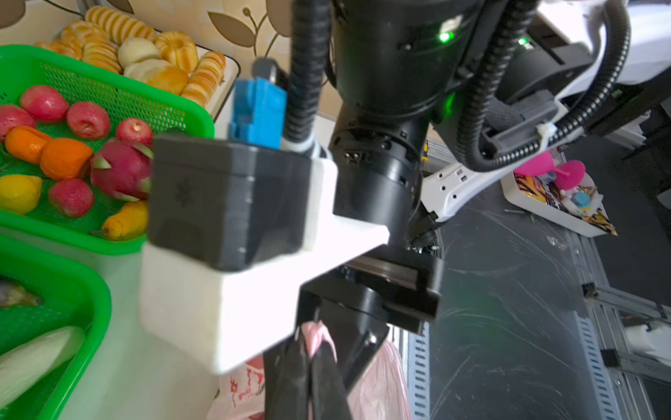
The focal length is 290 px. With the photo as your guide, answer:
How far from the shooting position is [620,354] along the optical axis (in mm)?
608

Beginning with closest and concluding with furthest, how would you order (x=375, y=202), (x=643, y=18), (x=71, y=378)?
(x=375, y=202) → (x=643, y=18) → (x=71, y=378)

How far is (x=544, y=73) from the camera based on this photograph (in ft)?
0.52

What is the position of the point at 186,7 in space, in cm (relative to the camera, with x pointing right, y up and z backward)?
(-33.0, 41.9, -58.0)

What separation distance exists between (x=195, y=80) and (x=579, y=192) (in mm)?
950

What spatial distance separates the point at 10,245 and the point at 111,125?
26.9 cm

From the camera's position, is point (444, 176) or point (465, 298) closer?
point (444, 176)

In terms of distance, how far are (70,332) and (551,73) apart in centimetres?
51.8

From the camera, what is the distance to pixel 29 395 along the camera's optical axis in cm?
32.1

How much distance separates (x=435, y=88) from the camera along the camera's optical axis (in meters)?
0.12

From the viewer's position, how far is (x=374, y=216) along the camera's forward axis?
14.7cm

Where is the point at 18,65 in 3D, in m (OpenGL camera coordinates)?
(-0.518, 0.219, -0.409)

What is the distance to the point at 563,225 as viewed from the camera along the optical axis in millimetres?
749

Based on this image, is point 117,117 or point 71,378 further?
point 117,117

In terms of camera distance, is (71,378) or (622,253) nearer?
(71,378)

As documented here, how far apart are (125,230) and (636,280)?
1.09 metres

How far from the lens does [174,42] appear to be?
57.0 cm

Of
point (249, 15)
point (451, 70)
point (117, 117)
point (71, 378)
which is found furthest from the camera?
point (249, 15)

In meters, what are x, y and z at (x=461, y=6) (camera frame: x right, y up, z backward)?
(0.039, 0.060, -0.091)

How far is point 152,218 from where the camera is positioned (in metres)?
0.06

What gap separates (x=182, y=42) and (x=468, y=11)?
0.68m

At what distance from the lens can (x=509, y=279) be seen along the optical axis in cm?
63.3

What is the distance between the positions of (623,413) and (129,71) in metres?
1.08
